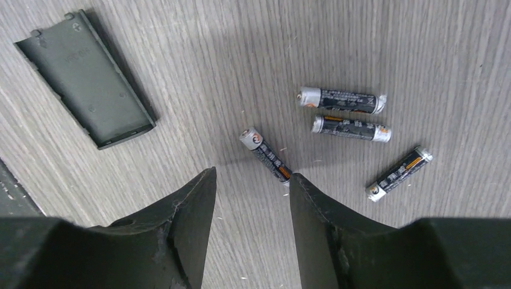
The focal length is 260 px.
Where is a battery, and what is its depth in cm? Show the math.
Location: (419, 156)
Edges: (367, 195), (427, 151)
Size in the image = √((427 − 367)² + (195 − 151)²) = 74 px
Actual size ≈ 4.1 cm
Depth = focal length × actual size ÷ size in the image = 260 × 4.1 ÷ 74 = 14.4 cm
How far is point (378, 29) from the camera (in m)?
0.120
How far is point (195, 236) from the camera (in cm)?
9.9
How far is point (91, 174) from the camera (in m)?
0.166
